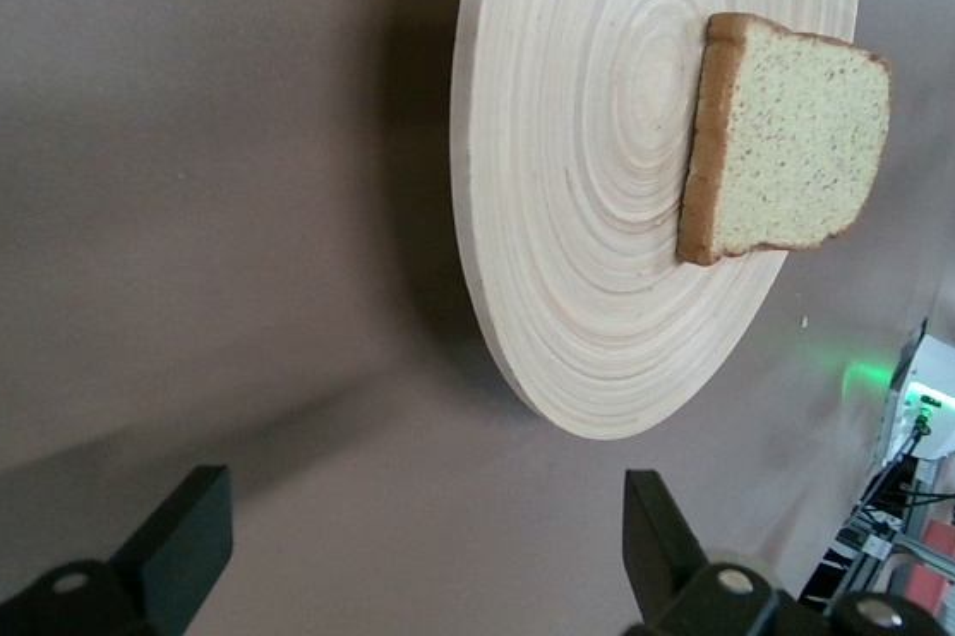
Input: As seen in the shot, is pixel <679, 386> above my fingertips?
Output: yes
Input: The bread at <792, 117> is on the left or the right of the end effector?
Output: right
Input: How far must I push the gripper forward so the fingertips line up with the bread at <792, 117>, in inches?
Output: 6.5
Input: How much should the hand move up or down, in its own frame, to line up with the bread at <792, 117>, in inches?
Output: up 4.1
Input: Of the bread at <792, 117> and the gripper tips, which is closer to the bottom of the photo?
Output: the gripper tips
